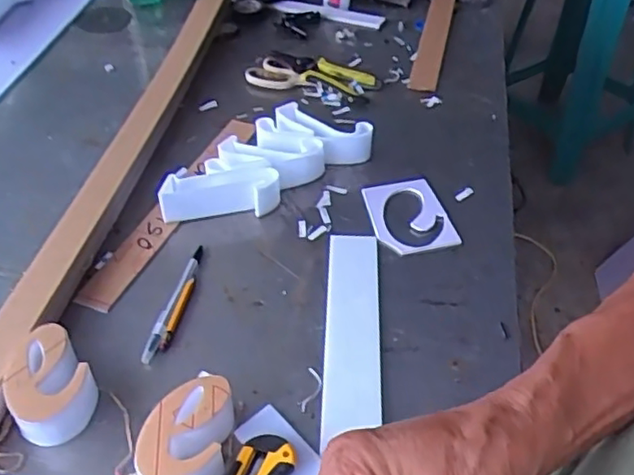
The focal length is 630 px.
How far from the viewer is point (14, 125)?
2.689ft

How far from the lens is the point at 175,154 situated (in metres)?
0.794

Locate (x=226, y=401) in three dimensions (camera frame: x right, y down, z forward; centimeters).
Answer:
(-7.1, 12.8, 49.3)

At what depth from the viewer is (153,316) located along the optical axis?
605 mm

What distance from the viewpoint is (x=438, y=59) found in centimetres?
96.0

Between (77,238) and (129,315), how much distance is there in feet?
0.355

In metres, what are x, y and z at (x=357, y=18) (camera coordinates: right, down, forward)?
(0.066, -0.360, 1.039)

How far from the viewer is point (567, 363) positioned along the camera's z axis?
29.6 centimetres

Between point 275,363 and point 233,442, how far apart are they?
3.19 inches

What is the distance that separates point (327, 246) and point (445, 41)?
521 millimetres

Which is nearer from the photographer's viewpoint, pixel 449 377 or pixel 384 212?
pixel 449 377

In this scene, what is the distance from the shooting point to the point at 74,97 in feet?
2.873

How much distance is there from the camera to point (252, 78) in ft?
2.946

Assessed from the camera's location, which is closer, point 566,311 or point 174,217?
point 174,217

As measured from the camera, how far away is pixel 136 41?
1009 mm

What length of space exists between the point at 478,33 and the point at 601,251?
46.42 inches

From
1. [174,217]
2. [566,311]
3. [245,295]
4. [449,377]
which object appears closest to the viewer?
[449,377]

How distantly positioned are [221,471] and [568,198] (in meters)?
1.679

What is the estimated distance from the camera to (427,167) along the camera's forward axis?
2.505ft

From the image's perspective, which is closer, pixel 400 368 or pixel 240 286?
pixel 400 368

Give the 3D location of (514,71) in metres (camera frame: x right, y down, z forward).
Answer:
(0.651, -0.544, 2.076)

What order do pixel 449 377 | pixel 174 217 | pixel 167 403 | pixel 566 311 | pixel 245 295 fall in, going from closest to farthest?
pixel 167 403, pixel 449 377, pixel 245 295, pixel 174 217, pixel 566 311

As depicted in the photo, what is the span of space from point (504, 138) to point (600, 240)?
1335mm
